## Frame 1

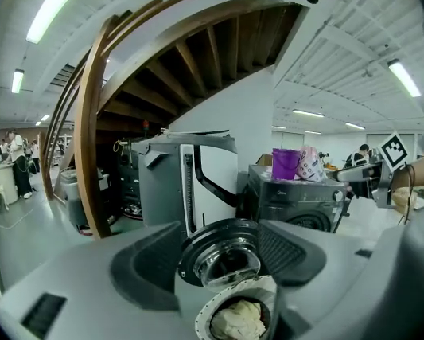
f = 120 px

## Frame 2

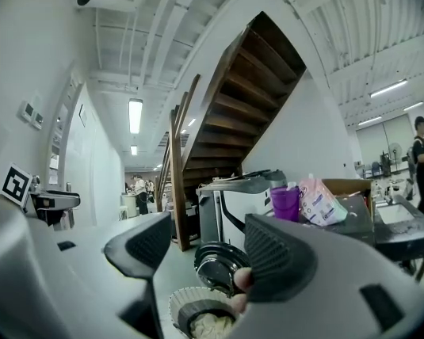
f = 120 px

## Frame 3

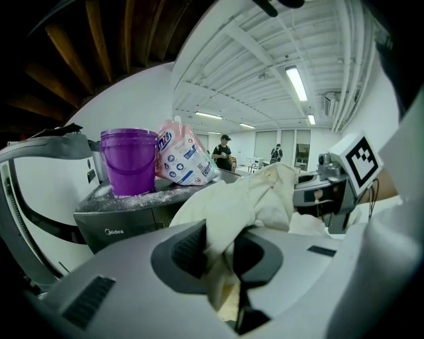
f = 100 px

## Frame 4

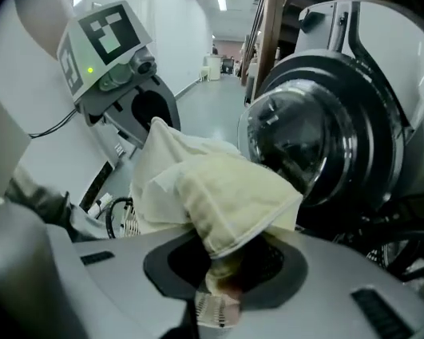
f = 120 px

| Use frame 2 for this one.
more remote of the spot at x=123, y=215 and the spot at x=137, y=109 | spot at x=123, y=215 |
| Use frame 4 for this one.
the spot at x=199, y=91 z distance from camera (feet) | 7.2 |
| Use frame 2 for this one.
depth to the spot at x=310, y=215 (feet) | 1.5 |
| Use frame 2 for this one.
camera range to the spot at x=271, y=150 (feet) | 6.2 |
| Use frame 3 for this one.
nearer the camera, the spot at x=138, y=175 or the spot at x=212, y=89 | spot at x=138, y=175 |
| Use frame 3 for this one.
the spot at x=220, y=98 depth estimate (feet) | 8.7 |
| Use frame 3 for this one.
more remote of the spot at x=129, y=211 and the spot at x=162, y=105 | spot at x=162, y=105 |
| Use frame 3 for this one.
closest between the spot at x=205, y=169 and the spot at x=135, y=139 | spot at x=135, y=139 |
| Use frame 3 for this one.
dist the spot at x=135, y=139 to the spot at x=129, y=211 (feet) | 0.5 |
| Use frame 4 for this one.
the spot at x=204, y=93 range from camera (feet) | 7.1 |
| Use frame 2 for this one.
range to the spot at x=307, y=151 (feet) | 4.9 |
